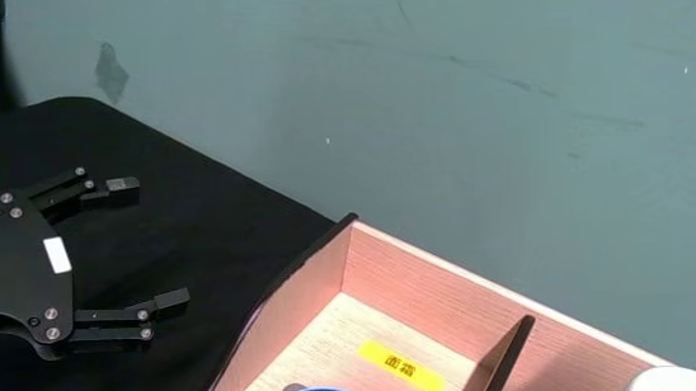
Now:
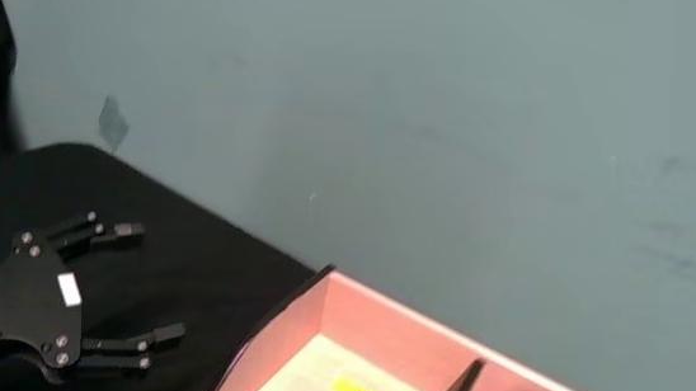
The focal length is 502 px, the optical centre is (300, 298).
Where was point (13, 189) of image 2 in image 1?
[10, 150]
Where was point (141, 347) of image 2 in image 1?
[142, 316]
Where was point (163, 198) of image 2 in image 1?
[168, 151]
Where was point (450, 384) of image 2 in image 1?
[493, 344]
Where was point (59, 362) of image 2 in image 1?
[49, 337]
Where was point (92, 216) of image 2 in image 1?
[80, 171]
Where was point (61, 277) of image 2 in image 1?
[47, 241]
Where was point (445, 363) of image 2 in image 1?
[488, 321]
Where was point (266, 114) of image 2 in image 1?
[273, 49]
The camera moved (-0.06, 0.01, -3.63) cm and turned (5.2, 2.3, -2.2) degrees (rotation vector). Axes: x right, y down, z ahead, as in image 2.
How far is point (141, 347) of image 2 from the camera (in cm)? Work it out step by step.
Same point in image 1: (142, 316)
Lens distortion: small
Without the rotation = (142, 316) rotated by (-5.2, -2.3, 2.2) degrees = (117, 356)
Shift in x = 117 - 141 = -24 px
Pixels from centre = 117 - 300 = -183 px
Depth = (focal length · move right - pixels from centre · move ahead) / shift = (502 · (-0.06) - (-183) · (-3.63)) / (-24) = (-30.12 - 664.29) / (-24) = -694.41 / (-24) = 28.9 cm
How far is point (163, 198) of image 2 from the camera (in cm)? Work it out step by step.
Same point in image 1: (168, 151)
Lens distortion: small
Without the rotation = (168, 151) rotated by (-5.2, -2.3, 2.2) degrees = (154, 193)
Shift in x = 154 - 163 = -9 px, too small to triangulate
Depth ≈ 63.7 cm
